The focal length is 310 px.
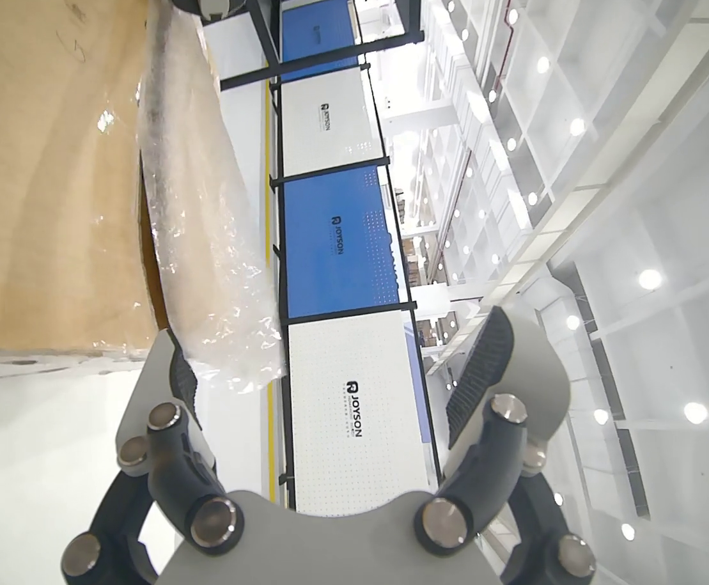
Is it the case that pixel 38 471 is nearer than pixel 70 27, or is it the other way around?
pixel 70 27

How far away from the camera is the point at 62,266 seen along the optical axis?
120 millimetres

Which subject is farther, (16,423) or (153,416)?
(16,423)

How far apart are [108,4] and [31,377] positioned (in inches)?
11.26

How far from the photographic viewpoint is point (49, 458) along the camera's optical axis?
240 millimetres

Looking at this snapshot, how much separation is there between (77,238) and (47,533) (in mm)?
279

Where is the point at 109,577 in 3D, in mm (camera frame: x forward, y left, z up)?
(56, 51, -59)

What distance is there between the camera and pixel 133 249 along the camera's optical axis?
15.8cm

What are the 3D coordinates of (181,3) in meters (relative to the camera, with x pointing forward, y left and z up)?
(0.201, 0.122, 0.203)

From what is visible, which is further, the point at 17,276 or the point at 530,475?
the point at 17,276

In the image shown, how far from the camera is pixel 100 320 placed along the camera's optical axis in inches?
5.25

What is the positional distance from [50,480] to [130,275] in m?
0.238

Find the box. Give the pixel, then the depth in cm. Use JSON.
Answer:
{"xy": [27, 185], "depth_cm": 10.9}

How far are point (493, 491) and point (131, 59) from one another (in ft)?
0.865

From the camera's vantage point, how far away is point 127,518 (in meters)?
0.067

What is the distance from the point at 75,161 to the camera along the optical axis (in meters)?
0.130

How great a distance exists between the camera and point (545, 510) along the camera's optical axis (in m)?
0.070

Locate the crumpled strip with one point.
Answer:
(200, 231)

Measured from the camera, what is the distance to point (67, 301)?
12.0 cm
